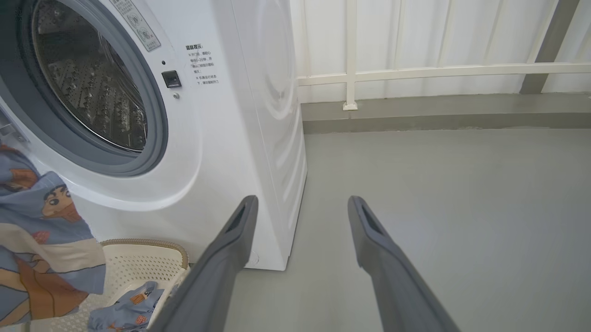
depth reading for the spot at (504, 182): 67.7 cm
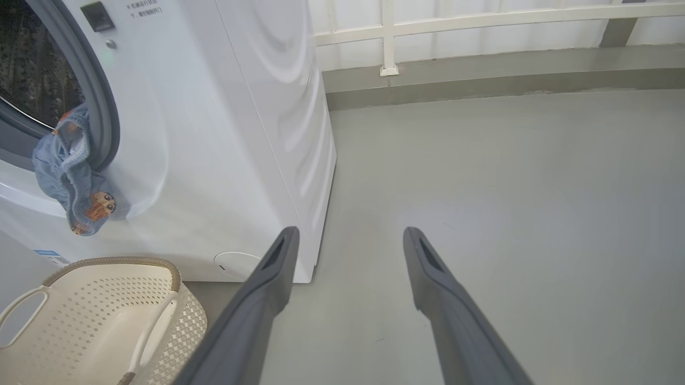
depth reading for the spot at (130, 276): 46.2 cm
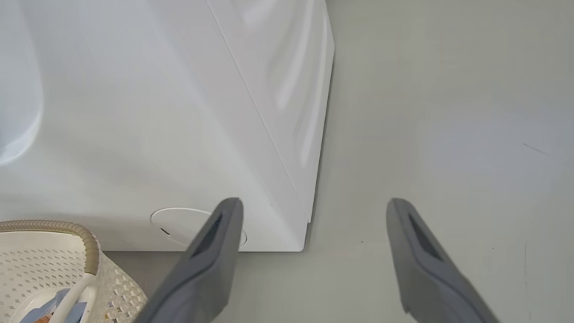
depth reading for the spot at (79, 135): 29.6 cm
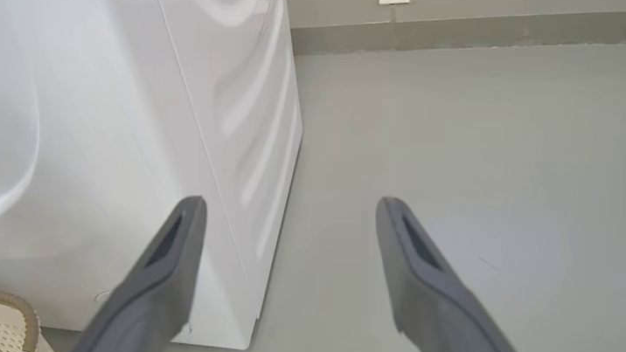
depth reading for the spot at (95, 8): 21.5 cm
